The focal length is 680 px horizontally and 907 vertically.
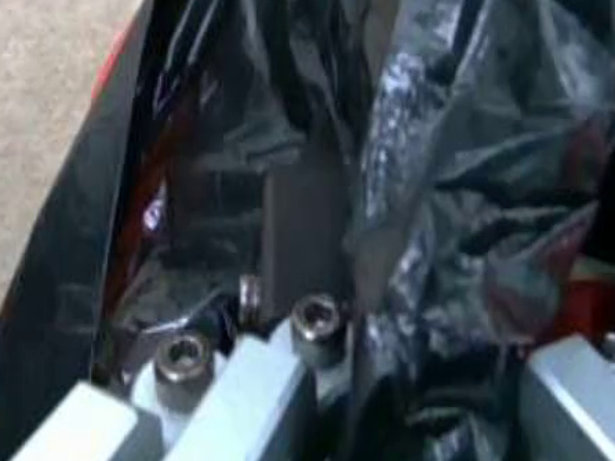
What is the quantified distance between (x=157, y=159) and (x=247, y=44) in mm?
26

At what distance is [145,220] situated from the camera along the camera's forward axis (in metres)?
0.136

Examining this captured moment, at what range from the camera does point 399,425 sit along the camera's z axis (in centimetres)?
8.8

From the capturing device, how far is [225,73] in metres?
0.137

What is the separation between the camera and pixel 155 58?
14.0 centimetres

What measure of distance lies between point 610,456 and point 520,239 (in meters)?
0.023

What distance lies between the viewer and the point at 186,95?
0.455ft

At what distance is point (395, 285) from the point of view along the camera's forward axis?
88 millimetres

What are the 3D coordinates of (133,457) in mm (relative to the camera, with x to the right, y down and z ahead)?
(-22, 21, 86)

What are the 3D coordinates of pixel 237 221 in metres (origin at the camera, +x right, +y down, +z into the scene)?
(-0.013, -0.001, 0.128)

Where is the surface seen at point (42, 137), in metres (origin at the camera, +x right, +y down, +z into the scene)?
(-0.188, -0.050, 0.467)

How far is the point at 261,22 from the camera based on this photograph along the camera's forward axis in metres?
0.136

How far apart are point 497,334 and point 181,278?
0.063 metres

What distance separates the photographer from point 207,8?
14.1 cm

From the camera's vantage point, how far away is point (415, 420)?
3.49 inches

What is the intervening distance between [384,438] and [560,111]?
4.0 cm
